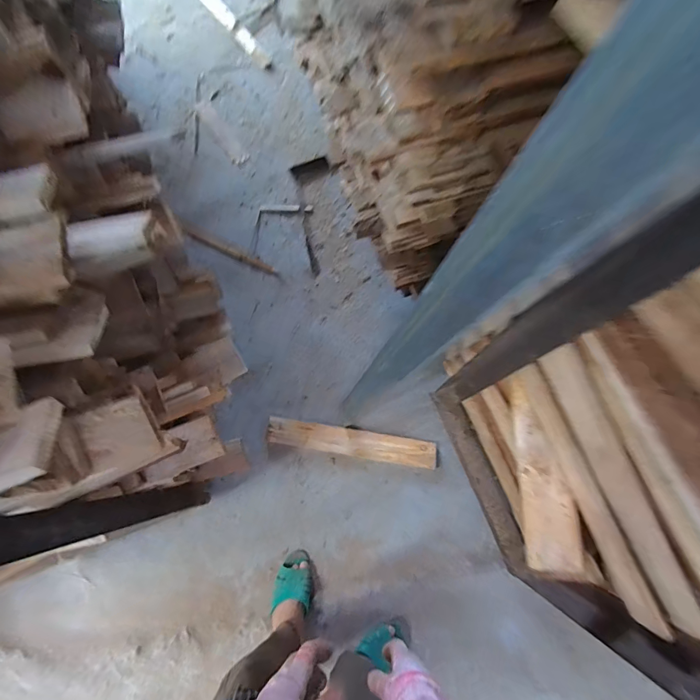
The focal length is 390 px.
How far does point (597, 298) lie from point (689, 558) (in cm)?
29.7

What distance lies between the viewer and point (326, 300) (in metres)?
1.237

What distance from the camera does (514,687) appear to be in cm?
92.6

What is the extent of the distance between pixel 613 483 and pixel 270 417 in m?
0.837

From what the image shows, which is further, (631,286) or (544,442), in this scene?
(544,442)

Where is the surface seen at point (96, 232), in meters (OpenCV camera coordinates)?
(-0.284, -0.132, 0.438)

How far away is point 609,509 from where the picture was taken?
508 mm

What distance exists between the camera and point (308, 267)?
4.132ft

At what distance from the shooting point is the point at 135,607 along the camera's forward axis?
1.020 m

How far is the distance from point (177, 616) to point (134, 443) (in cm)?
82.9

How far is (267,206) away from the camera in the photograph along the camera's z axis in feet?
4.330

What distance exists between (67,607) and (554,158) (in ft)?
4.590

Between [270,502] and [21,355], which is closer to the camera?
[21,355]

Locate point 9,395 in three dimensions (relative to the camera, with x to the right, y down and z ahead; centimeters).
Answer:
(-28.6, 3.8, 32.7)

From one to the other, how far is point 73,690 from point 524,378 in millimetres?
1294

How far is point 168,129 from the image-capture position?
4.507 feet

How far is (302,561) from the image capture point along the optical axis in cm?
103.6

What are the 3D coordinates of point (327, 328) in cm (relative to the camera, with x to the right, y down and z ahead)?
(-6.9, -6.6, 121.1)

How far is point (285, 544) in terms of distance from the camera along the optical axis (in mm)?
1059

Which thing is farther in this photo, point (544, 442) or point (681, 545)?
point (544, 442)

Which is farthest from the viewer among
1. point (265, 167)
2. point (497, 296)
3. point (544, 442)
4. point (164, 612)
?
point (265, 167)

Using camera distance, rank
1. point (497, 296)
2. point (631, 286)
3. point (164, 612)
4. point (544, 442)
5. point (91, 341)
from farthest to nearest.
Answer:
point (164, 612) > point (544, 442) > point (91, 341) > point (631, 286) > point (497, 296)

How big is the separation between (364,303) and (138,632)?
106.8 cm
